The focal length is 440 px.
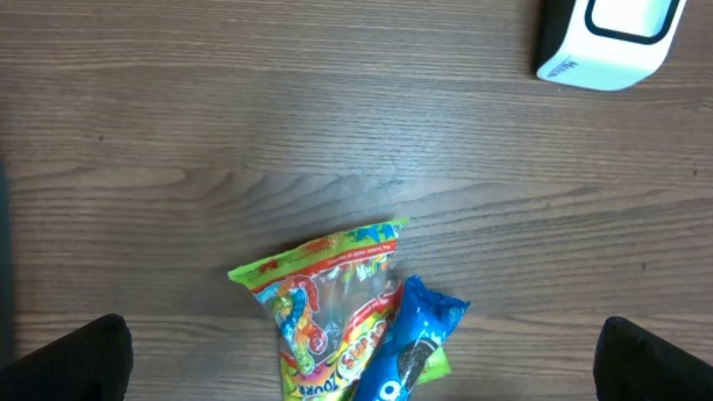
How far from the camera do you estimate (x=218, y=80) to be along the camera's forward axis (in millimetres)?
377

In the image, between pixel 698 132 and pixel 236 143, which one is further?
pixel 698 132

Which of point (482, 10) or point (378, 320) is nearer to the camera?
point (378, 320)

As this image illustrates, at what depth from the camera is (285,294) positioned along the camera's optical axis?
0.321m

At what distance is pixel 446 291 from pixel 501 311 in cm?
5.5

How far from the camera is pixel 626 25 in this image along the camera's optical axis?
342 millimetres

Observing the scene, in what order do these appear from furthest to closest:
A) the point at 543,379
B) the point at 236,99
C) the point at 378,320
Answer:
1. the point at 543,379
2. the point at 236,99
3. the point at 378,320

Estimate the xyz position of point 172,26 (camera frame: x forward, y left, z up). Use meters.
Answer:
(0.373, 0.158, 0.150)

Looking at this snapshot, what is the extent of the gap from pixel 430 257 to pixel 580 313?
15.3cm

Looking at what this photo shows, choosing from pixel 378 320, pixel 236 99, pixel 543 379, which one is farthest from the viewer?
pixel 543 379

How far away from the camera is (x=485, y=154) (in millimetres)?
402

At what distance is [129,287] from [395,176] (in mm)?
244

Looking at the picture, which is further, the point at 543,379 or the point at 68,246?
the point at 543,379

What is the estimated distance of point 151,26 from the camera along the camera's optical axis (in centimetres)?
37.1

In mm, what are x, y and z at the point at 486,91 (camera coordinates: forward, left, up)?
(402, -119, 100)

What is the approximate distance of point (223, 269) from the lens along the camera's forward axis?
1.242 ft

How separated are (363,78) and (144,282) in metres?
0.256

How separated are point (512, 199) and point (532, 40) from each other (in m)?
0.151

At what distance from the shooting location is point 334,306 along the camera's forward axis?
33.5cm

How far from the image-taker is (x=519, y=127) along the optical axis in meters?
0.405

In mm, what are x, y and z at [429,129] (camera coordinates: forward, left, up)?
(397, -66, 64)

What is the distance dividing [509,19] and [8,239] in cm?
47.4

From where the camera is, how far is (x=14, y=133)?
360 millimetres
